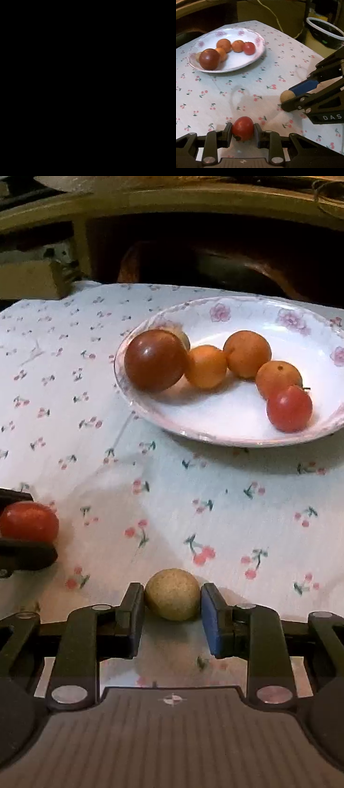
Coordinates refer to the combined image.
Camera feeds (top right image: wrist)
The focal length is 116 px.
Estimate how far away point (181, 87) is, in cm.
22.0
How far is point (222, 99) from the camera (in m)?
0.199
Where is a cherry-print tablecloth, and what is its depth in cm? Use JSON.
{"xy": [195, 96], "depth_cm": 20.6}
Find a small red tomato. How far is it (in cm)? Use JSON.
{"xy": [242, 128], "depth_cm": 13.4}
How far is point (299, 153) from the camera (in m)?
0.062
